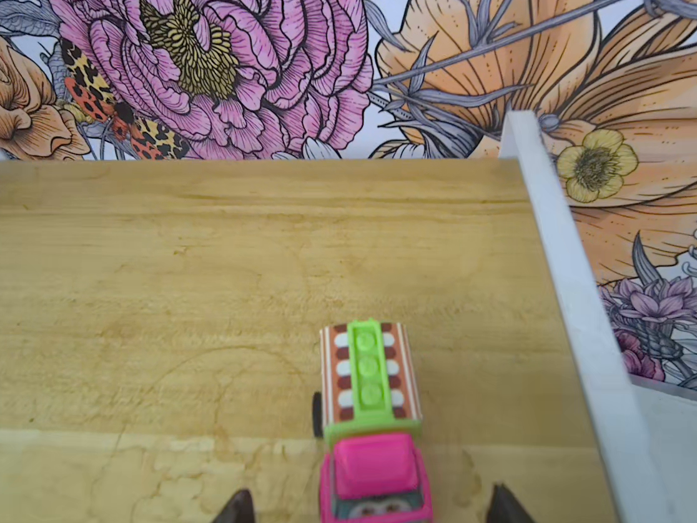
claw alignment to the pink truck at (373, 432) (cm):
0.2 to the right and 0.8 up
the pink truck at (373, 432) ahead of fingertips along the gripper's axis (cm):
1.4
